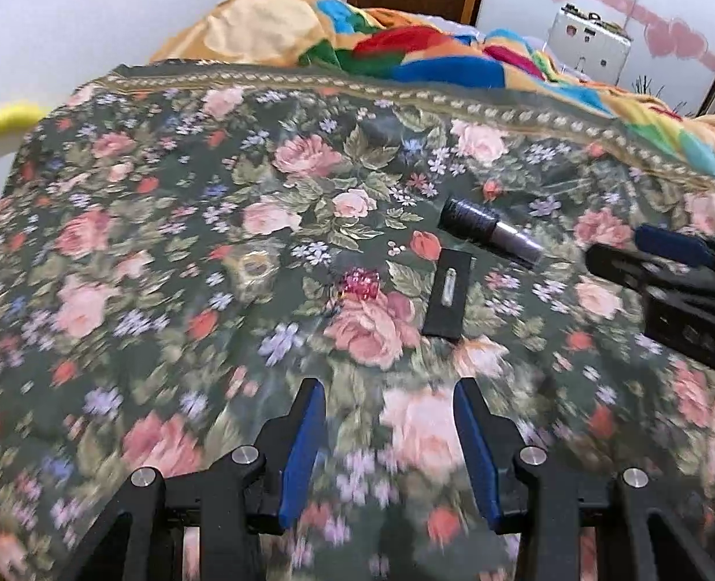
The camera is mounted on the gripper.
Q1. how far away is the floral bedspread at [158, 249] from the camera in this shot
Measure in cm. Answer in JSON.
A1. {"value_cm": 25.3}

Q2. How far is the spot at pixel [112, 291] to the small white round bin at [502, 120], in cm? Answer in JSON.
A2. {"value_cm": null}

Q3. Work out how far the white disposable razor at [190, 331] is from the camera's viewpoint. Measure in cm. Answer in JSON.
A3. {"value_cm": null}

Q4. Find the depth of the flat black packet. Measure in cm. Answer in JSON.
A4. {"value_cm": 22.2}

